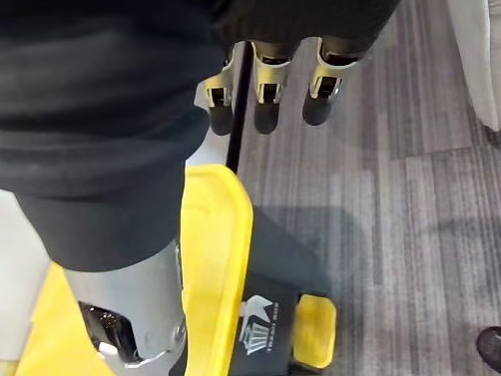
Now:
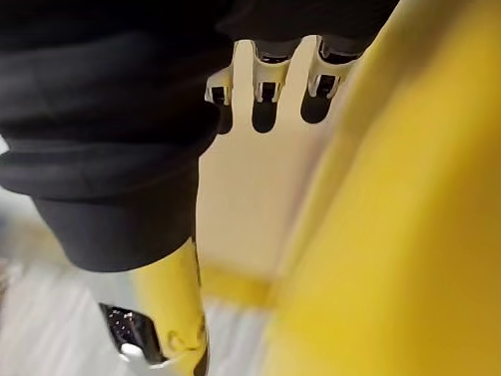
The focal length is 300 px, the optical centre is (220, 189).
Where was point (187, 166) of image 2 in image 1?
on the gripper
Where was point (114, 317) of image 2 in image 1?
on the gripper
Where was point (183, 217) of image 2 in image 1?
on the gripper
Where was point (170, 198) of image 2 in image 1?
on the gripper
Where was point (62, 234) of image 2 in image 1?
on the gripper
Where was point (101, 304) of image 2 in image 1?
on the gripper
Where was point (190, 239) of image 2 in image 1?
on the gripper
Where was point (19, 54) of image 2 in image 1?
on the gripper
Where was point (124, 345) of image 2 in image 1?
on the gripper
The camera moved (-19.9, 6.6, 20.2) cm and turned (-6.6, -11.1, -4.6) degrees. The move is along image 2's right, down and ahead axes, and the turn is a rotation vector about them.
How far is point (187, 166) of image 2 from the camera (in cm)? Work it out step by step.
Same point in image 1: it moves with the camera, so can't triangulate
Depth by eye: about 6.4 cm
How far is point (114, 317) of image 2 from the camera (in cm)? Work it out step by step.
Same point in image 1: it moves with the camera, so can't triangulate
Depth by eye: about 8.0 cm
